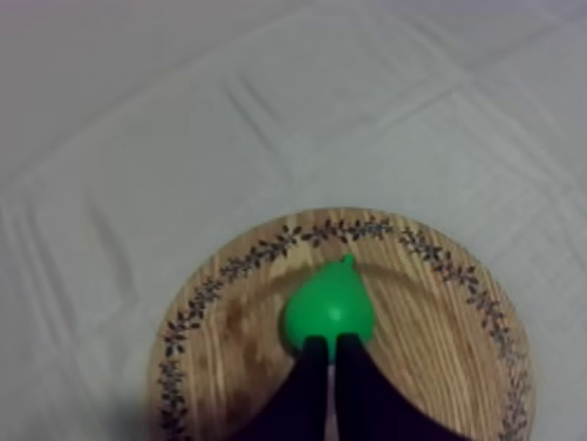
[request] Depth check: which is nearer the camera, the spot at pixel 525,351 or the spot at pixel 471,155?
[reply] The spot at pixel 525,351.
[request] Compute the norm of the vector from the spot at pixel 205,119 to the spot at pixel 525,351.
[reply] Approximately 40.3 cm.
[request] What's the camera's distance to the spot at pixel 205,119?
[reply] Approximately 49.5 cm.
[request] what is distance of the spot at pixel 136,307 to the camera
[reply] Approximately 41.0 cm.
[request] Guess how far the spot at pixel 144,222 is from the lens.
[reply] Approximately 44.6 cm.
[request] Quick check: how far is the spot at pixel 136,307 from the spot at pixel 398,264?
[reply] Approximately 24.7 cm.
